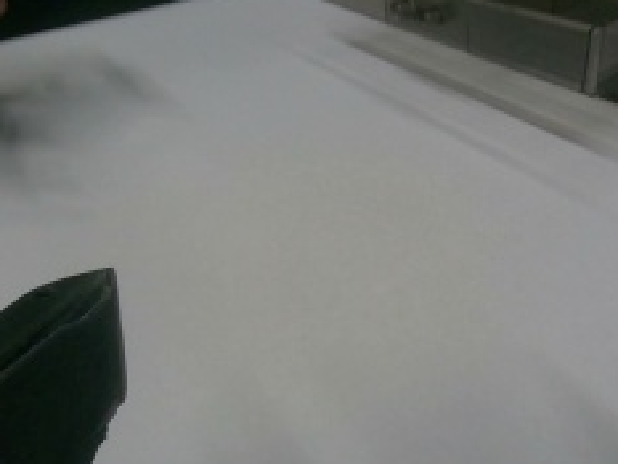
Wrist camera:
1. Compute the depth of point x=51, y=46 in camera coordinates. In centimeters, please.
50.2 cm.
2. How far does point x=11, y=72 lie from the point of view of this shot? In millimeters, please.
457 mm.
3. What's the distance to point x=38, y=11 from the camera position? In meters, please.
0.558 m.
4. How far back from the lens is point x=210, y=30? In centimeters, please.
49.1 cm.
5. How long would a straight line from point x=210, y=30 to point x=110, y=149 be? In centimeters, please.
19.9 cm.
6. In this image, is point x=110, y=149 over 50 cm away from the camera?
No.
